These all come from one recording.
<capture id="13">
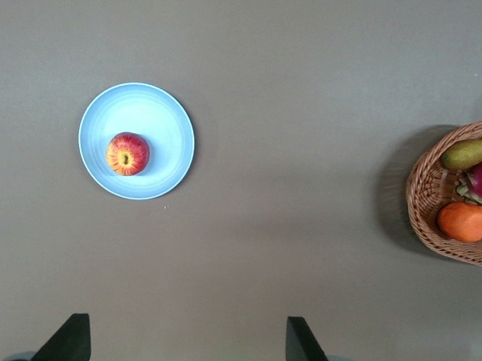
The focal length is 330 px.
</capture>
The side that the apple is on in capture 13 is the left.
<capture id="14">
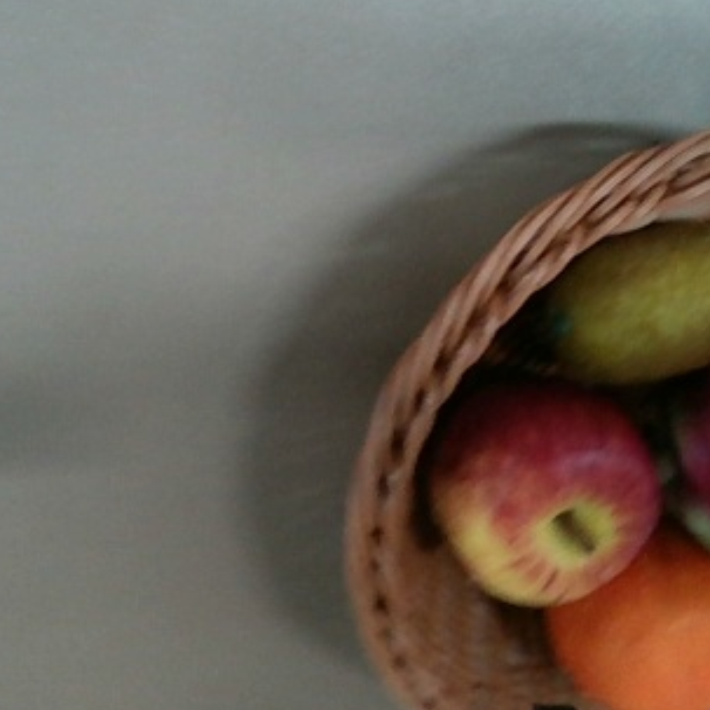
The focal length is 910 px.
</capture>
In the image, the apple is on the right.
